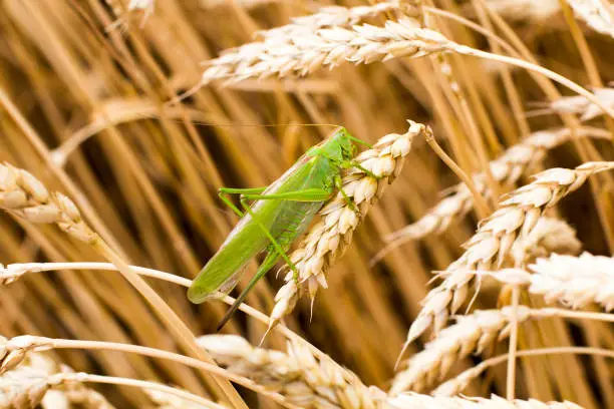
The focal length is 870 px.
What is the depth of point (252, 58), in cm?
20.5
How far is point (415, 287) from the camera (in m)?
0.296
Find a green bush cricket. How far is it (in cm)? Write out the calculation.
Pixel: (274, 218)
Endpoints: (198, 302), (350, 135)
Span in pixels = √((350 - 198)² + (302 - 135)²) = 226 px
Real span ≈ 5.8 cm
Distance = focal length × real span / span in pixels = 870 × 5.8 / 226 = 22.3 cm
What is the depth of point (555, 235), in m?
0.226
